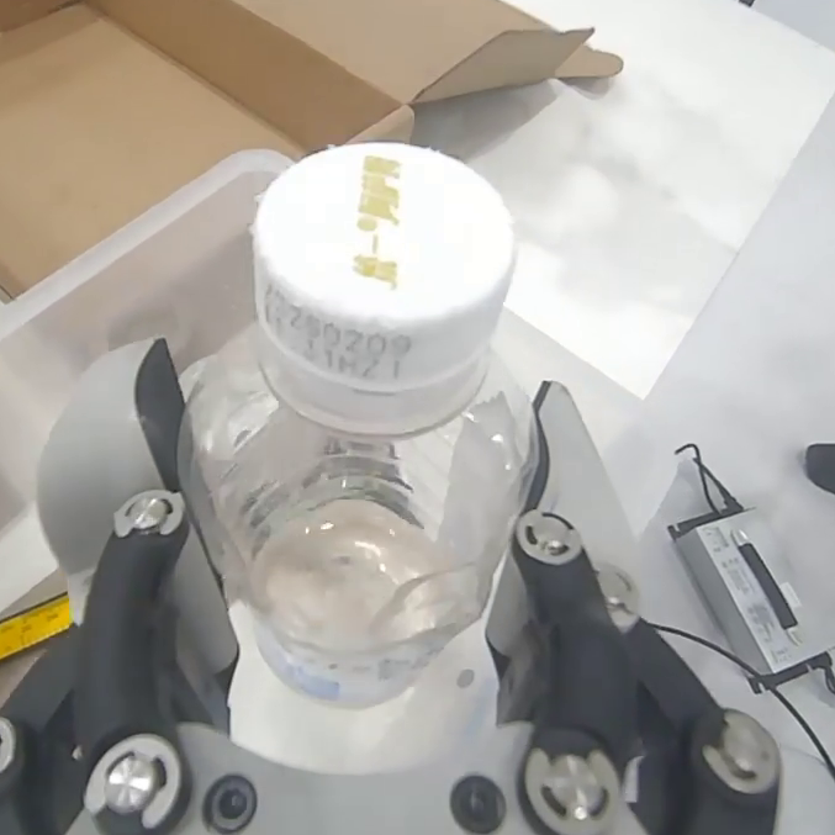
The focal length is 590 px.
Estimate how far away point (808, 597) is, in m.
1.011
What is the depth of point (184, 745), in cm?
6.4
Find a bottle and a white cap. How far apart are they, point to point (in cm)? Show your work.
Bottle: at (357, 454), depth ~ 9.4 cm
White cap: at (384, 250), depth ~ 7.7 cm
Difference in the image plane ~ 2.8 cm
Depth difference = 9.4 - 7.7 = 1.7 cm
Straight-line distance = sqrt(difference in the image plane**2 + depth difference**2) = sqrt(2.8**2 + 1.7**2) = 3.3 cm
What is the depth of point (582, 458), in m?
0.111
